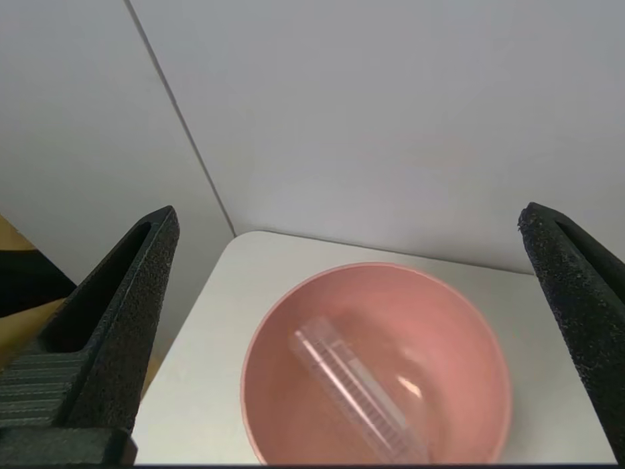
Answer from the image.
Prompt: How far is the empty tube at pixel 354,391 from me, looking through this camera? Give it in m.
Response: 0.306 m.

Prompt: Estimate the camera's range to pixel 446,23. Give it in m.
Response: 0.216 m.

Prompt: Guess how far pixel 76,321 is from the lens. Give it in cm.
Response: 8.1 cm.

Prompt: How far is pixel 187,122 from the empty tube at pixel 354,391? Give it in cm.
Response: 23.5 cm.

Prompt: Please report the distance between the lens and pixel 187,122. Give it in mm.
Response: 331 mm.

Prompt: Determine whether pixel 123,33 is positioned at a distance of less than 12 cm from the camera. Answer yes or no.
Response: No.

